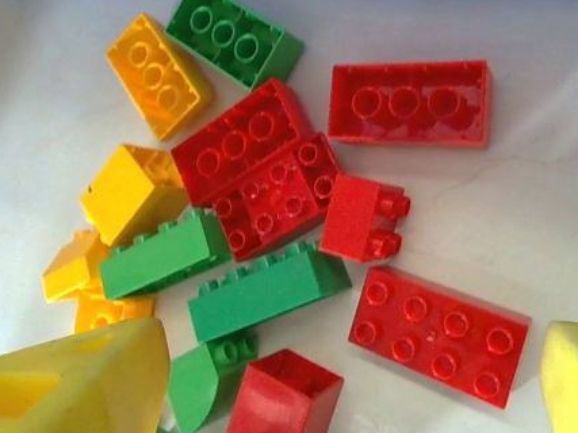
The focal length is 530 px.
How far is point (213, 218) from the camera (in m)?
0.240
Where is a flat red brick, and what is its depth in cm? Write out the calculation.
Position in the image: (436, 334)
Endpoints: (357, 306), (519, 365)
Span in pixels = √((519 - 357)² + (365 - 306)²) = 172 px
Actual span ≈ 6.3 cm
Distance = focal length × actual span / span in pixels = 530 × 6.3 / 172 = 19.4 cm
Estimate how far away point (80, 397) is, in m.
0.066
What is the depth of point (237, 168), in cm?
24.4
